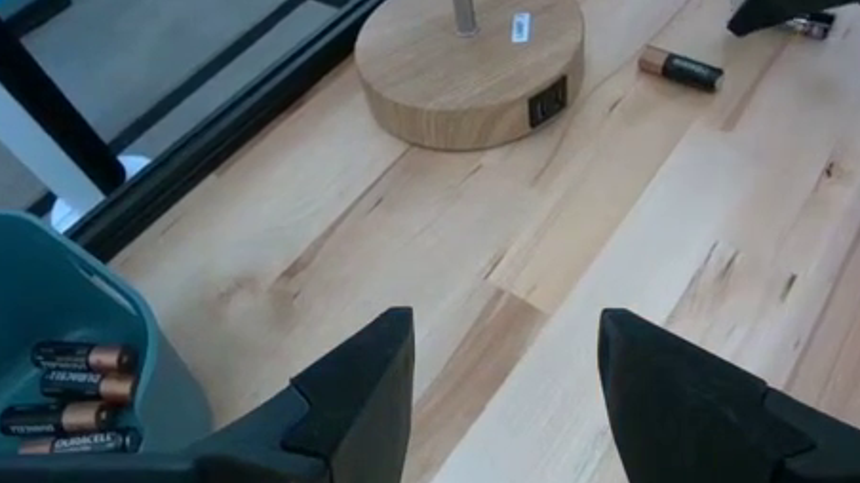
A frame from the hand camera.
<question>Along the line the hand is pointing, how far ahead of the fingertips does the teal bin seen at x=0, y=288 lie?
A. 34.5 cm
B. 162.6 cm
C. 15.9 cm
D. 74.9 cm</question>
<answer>C. 15.9 cm</answer>
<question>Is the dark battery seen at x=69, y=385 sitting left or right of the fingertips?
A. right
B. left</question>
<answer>B. left</answer>
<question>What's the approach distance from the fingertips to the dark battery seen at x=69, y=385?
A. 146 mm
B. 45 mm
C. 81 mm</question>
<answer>A. 146 mm</answer>
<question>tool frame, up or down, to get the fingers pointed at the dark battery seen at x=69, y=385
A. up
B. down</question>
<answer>B. down</answer>
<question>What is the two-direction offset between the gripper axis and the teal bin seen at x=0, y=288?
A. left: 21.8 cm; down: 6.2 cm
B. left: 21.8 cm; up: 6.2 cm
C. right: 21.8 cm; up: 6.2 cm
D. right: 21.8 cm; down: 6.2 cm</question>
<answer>A. left: 21.8 cm; down: 6.2 cm</answer>
